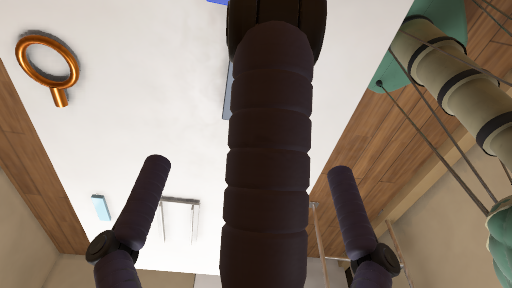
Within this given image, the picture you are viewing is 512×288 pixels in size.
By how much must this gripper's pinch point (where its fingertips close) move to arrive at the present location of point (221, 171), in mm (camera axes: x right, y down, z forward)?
(-70, 66, 429)

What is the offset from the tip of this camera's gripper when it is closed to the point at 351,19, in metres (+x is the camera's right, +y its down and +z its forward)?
(0.125, -0.153, 0.221)

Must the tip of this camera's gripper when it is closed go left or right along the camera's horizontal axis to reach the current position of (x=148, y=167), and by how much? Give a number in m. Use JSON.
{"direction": "left", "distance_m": 0.053}

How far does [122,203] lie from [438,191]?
7.169ft

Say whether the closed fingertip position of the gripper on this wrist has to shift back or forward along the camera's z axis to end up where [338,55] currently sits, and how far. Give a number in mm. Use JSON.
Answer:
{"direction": "forward", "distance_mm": 255}

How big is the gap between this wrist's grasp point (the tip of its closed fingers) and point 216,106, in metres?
0.33

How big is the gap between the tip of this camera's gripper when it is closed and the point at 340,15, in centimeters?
29.0

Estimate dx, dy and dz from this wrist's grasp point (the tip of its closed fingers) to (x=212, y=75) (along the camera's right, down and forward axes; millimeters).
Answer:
(-65, -95, 278)

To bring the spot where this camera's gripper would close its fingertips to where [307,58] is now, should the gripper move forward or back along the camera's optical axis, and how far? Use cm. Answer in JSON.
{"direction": "back", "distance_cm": 8.8}

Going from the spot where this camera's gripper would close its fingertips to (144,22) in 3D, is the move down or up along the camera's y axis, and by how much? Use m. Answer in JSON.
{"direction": "up", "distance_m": 0.151}

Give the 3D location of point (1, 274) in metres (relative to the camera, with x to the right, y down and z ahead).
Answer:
(-2.001, 1.026, 2.125)

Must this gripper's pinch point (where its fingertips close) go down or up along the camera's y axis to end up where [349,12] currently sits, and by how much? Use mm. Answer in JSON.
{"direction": "up", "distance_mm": 160}

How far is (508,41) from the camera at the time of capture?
1.32m

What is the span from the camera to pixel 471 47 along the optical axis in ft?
4.39

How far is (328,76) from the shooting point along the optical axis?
0.41 meters

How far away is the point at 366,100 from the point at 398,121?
0.28 m

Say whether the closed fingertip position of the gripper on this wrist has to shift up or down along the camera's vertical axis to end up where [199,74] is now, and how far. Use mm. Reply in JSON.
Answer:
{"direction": "up", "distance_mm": 96}

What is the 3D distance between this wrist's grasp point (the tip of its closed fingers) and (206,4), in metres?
0.28

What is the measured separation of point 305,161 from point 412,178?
230.1cm

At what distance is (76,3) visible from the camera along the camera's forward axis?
1.117ft
